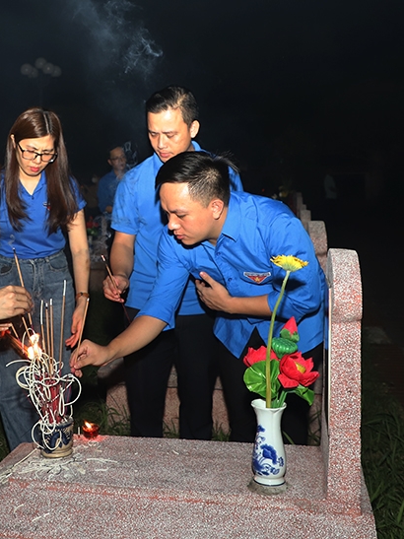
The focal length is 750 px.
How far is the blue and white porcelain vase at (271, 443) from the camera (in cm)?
208.8
